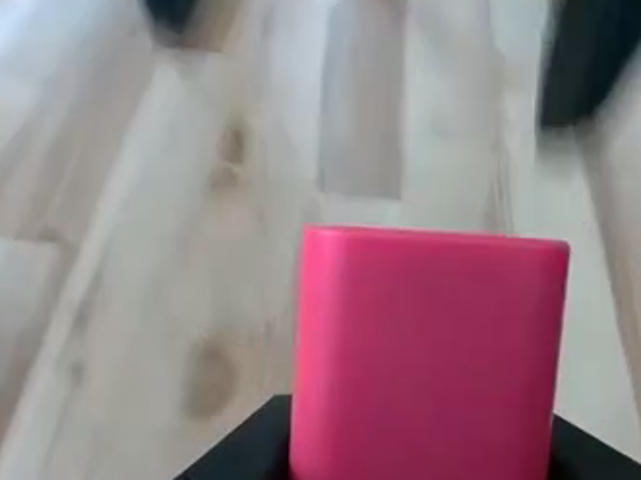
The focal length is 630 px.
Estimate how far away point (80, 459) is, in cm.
20.9
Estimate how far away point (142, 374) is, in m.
0.229
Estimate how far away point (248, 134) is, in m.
0.308
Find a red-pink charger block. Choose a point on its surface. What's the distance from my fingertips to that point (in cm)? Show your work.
Where the fingertips would meet: pixel (397, 437), depth ≈ 11.0 cm
Red-pink charger block: pixel (427, 304), depth ≈ 7.2 cm
Forward = object depth - fingertip depth = 7.2 - 11.0 = -3.8 cm
Right of the fingertips ≈ 0.0 cm
Down from the fingertips ≈ -2.2 cm
Straight-line distance = √(forward² + right² + down²) = √((-3.8)² + 0.0² + (-2.2)²) = 4.4 cm
